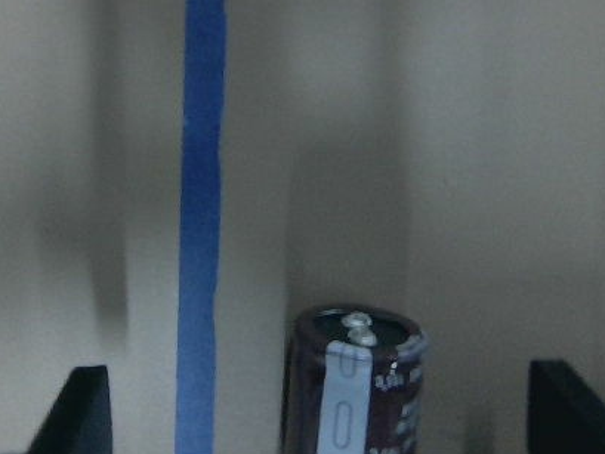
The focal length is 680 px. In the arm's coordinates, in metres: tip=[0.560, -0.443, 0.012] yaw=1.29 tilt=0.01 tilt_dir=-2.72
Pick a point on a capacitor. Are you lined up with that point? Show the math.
Capacitor: pixel (357, 402)
Going straight down, the gripper lands at: (312, 378)
Gap right in the picture: about 0.008 m
Gap up in the picture: about 0.004 m
Picture right, in the arm's axes = (cos(yaw), sin(yaw)) = (cos(1.29), sin(1.29)) = (0.277, 0.961)
Picture up, in the arm's axes = (-sin(yaw), cos(yaw)) = (-0.961, 0.277)
Move = gap right * picture right + gap up * picture up = 0.008 * (0.277, 0.961) + 0.004 * (-0.961, 0.277) = (-0.002, 0.009) m
Target = tip + move = (0.560, -0.443) + (-0.002, 0.009) = (0.558, -0.434) m
Distance to move = sqrt((-0.002)^2 + 0.009^2) = 0.009 m
Lined up (within 0.02 m)? 0.009 < 0.02, so yes
